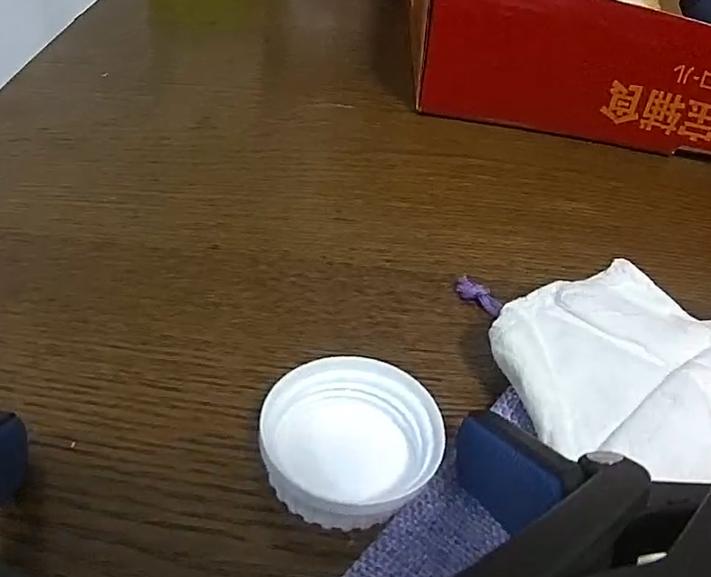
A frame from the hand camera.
### Range to the surface at (524, 441)? Tell me briefly.
Its depth is about 5.0 in.

### If you stretched a string from the surface at (102, 361) straight to the surface at (594, 143), how long would it be? Tell me briefly.
They're about 9.6 in apart.

### Can you tell me which is farther away, the surface at (168, 366) or the surface at (463, 12)? Tell me briefly.
Farther: the surface at (463, 12)

### What depth would a depth sensor at the camera report for the surface at (594, 143)? Tell me briefly.
Roughly 12.1 in from the viewpoint.

### From where this photo was taken, how far away is the surface at (91, 282)? Tell me briefly.
Its depth is about 7.7 in.

### the surface at (102, 361) further than 3 in from cam
Reply YES or NO.
YES

### Is the gap between the camera and the surface at (80, 417) smaller than 8 in? Reply YES or NO.
YES

